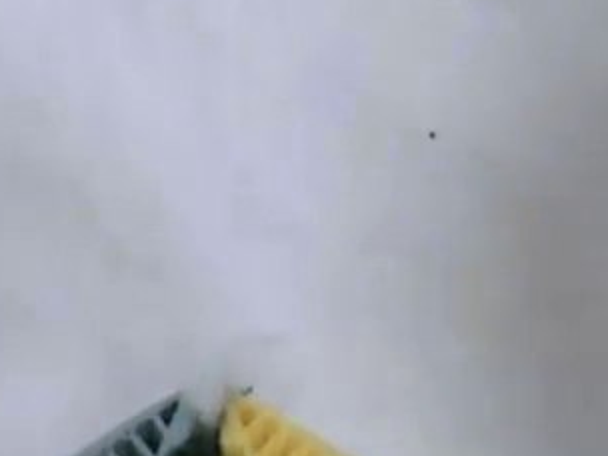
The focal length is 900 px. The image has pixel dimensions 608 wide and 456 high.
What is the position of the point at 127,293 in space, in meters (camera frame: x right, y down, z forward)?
(-0.030, 0.011, 0.151)

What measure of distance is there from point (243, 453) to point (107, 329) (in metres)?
0.047

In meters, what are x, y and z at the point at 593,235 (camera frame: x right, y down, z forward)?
(0.047, 0.001, 0.148)

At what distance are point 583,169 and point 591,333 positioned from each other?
1.09 inches

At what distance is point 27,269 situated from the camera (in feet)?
0.492

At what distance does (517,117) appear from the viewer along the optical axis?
0.144 metres

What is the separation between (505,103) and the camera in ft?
0.472

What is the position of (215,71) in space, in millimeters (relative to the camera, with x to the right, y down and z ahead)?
(-14, -25, 142)

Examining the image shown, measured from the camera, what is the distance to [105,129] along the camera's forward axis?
0.474 ft

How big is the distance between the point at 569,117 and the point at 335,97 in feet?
0.120

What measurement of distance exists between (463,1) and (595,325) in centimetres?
5.7

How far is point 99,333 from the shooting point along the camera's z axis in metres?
0.152

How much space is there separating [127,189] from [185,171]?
0.010 meters

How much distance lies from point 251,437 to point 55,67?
2.62 inches

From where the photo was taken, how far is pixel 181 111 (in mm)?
144

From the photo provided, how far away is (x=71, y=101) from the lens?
0.471 ft

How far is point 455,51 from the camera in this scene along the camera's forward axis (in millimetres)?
142

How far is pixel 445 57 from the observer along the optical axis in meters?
0.142
